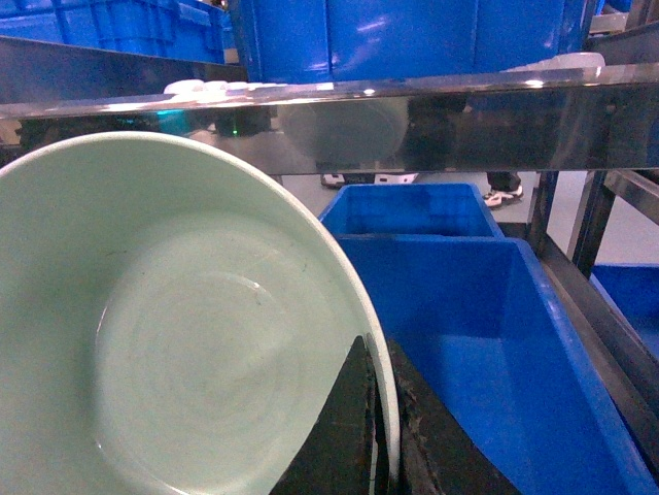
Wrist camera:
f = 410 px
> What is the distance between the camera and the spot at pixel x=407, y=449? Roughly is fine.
7 cm.
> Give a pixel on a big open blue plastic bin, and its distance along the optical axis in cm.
x=463, y=341, 66 cm
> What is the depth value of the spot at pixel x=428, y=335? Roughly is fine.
68 cm.
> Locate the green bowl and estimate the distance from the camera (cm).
x=176, y=330, 13 cm
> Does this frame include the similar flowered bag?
No.
